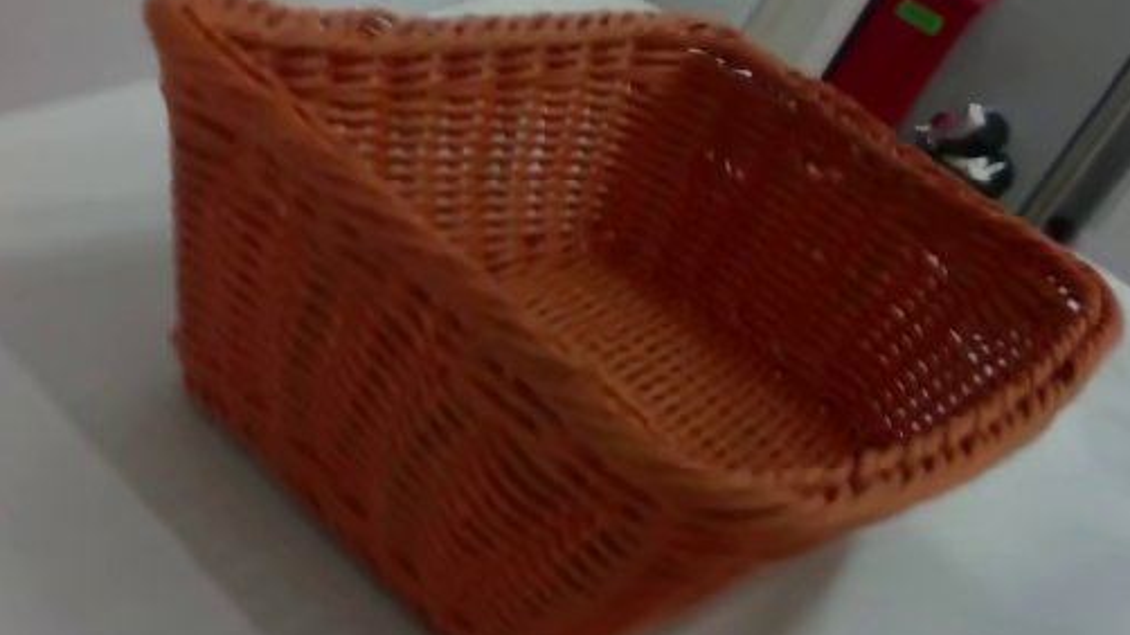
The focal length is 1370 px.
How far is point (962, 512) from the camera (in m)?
0.50
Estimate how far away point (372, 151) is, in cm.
40.4
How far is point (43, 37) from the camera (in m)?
0.43
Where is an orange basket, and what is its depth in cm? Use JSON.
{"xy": [586, 307], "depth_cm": 49.0}
